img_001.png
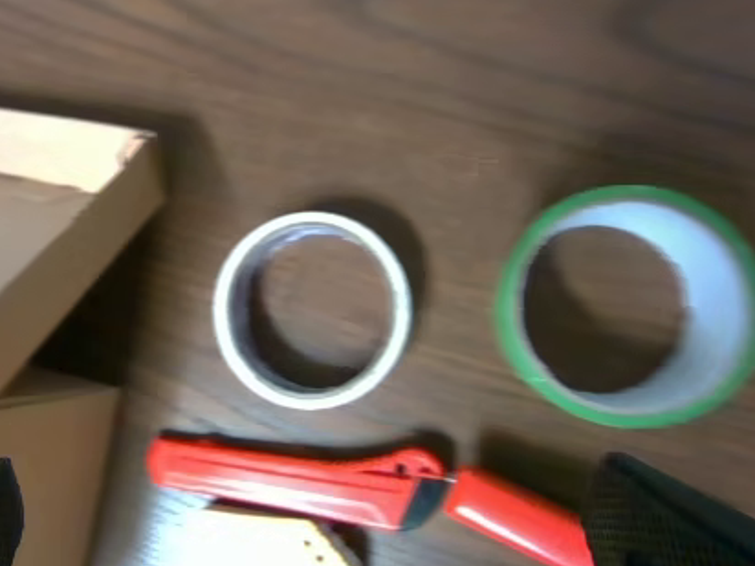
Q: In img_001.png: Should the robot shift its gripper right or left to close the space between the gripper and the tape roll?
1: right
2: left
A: 1
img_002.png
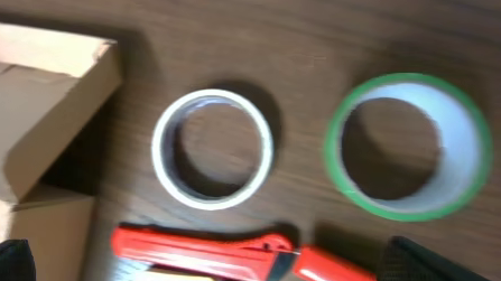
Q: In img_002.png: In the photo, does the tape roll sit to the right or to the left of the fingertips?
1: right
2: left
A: 1
